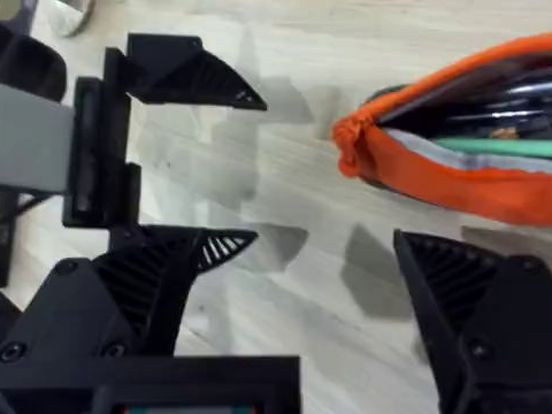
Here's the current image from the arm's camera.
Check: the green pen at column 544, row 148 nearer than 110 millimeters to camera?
No

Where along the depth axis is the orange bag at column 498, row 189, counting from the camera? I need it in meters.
0.22 meters

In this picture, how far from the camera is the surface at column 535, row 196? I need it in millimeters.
216 millimeters

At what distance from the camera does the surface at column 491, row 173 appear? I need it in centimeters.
22 centimeters

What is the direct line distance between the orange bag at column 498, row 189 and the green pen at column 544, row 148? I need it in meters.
0.05 meters

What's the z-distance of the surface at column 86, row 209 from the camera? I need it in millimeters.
286 millimeters

